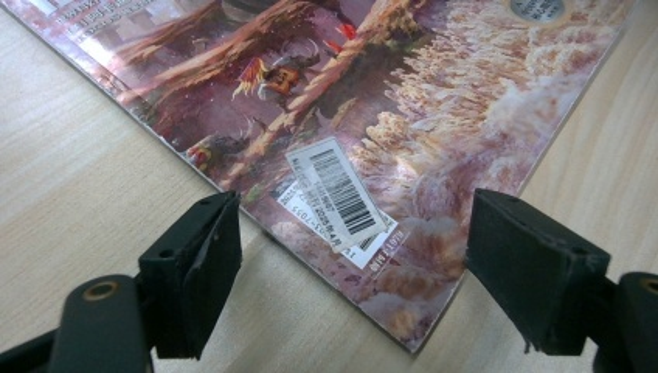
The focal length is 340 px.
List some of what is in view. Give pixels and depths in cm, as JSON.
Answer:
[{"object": "magazine", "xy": [373, 94], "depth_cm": 13.3}]

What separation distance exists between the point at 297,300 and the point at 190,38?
0.121 meters

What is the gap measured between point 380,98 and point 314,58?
0.035 meters

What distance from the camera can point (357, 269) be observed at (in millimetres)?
101

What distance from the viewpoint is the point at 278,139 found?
12.2 cm

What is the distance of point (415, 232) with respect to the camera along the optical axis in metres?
0.106

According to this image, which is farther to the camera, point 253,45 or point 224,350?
point 253,45

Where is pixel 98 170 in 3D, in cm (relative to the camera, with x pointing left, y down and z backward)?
(8.6, -0.6, -12.4)

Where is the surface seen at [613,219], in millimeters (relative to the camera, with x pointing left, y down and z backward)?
(-99, 11, -117)

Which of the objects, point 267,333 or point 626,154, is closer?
point 267,333

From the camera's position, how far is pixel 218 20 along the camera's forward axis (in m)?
0.153

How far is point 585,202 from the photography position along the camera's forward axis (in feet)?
0.392

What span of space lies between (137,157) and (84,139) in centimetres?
2.5

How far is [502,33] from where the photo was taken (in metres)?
0.150

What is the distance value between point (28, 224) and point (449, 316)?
0.466 feet

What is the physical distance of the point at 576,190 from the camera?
122 mm

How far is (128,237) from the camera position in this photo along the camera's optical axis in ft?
0.369
